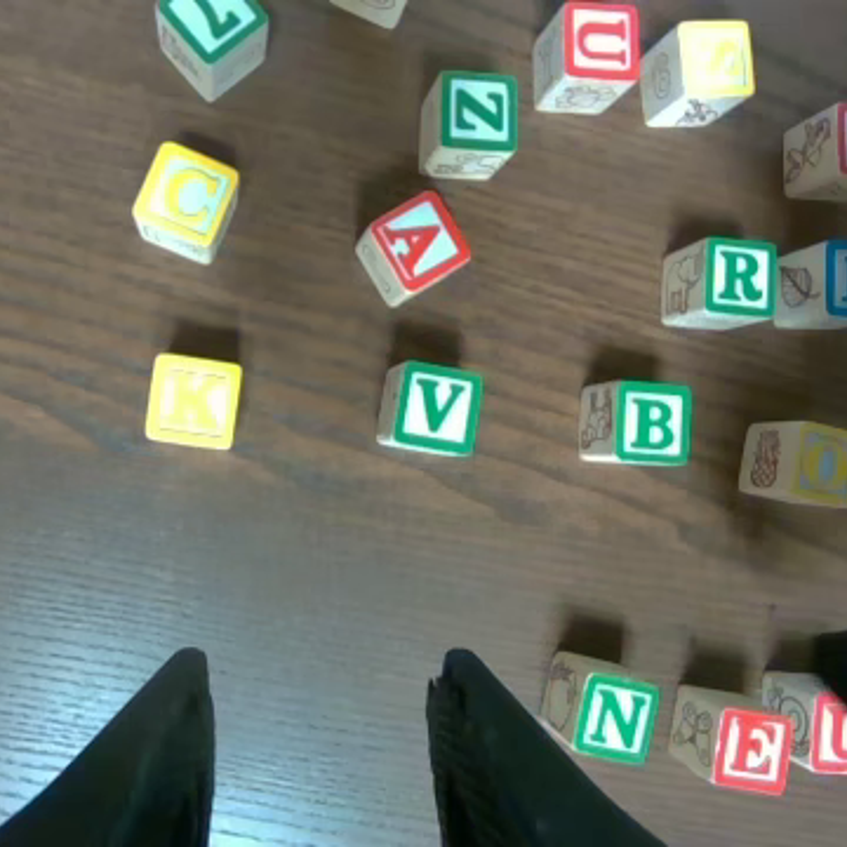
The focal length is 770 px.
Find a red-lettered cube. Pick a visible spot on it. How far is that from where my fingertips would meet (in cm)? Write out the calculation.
Where the fingertips would meet: pixel (308, 694), depth: about 9.5 cm
Red-lettered cube: pixel (412, 245), depth: about 27.7 cm
Ahead = object depth - fingertip depth = 27.7 - 9.5 = 18.2 cm
Right of the fingertips: about 3.6 cm
Down from the fingertips: about -9.8 cm
Total distance = sqrt(ahead^2 + right^2 + down^2) = sqrt(18.2^2 + 3.6^2 + (-9.8)^2) = 21.0 cm
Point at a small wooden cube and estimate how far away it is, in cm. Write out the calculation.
Pixel: (469, 114)
Opposite edges: (466, 177), (474, 74)
Apparent size = sqrt((474 - 466)^2 + (177 - 74)^2) = 103 px
True size: about 3.7 cm
Distance = focal length * true size / apparent size = 770 * 3.7 / 103 = 27.7 cm
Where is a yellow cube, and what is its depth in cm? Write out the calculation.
Pixel: (198, 384)
Opposite edges: (187, 445), (200, 359)
Apparent size = sqrt((200 - 187)^2 + (445 - 359)^2) = 87 px
True size: about 3.0 cm
Distance = focal length * true size / apparent size = 770 * 3.0 / 87 = 26.6 cm
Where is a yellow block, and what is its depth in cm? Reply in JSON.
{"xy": [716, 38], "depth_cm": 29.4}
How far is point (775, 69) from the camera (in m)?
0.331
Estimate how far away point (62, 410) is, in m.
0.288
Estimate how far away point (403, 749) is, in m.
0.301
